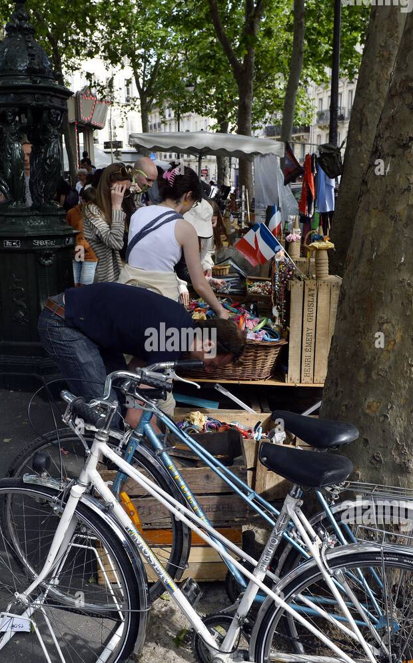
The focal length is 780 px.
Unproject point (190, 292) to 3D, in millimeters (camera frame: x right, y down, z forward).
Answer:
(-147, -365, 7360)

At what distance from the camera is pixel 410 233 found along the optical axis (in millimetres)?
3092

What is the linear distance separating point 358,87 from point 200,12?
747 inches

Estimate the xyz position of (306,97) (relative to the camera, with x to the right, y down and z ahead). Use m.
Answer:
(6.04, -14.23, 48.74)

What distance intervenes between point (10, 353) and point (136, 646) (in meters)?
4.45

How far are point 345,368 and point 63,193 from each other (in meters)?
12.6

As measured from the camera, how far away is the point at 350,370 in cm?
334

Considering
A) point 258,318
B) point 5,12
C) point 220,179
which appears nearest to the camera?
point 258,318

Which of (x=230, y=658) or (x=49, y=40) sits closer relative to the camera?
(x=230, y=658)

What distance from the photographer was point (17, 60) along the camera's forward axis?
671 cm

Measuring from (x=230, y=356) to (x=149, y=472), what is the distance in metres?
1.01

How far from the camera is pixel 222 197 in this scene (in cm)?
2418

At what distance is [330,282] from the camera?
5312 millimetres

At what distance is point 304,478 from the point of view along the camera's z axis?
2569 millimetres

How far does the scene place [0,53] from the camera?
6757 millimetres

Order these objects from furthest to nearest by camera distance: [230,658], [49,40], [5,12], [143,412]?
[49,40], [5,12], [143,412], [230,658]

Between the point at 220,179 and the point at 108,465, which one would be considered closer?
the point at 108,465

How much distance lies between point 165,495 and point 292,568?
0.55m

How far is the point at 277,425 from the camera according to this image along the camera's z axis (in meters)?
4.83

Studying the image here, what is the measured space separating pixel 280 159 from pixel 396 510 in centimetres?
1926

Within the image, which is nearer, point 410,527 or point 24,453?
point 410,527

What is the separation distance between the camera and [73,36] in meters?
33.6

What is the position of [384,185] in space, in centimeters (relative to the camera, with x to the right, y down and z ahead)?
(71, -58, 320)
